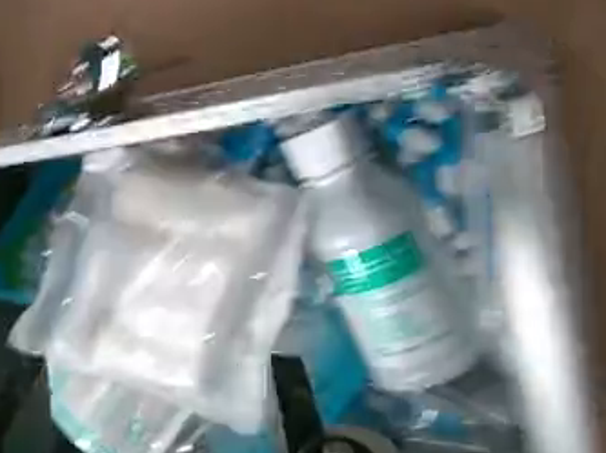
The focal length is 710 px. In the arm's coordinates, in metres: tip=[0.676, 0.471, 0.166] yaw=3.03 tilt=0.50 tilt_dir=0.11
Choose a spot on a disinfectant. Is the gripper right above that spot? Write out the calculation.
Disinfectant: pixel (383, 279)
Going straight down, the gripper lands at: (322, 229)
Error right in the image: about 0.023 m
Error up in the image: about -0.014 m
Image right, in the arm's axes = (cos(yaw), sin(yaw)) = (cos(3.03), sin(3.03)) = (-0.994, 0.111)
Image up, in the arm's axes = (-sin(yaw), cos(yaw)) = (-0.111, -0.994)
Move = error right * image right + error up * image up = 0.023 * (-0.994, 0.111) + (-0.014) * (-0.111, -0.994) = (-0.021, 0.016) m
Goal = tip + move = (0.676, 0.471) + (-0.021, 0.016) = (0.655, 0.487) m
Length of the move = sqrt((-0.021)^2 + 0.016^2) = 0.026 m
Lined up (within 0.02 m)? 0.026 >= 0.02, so no
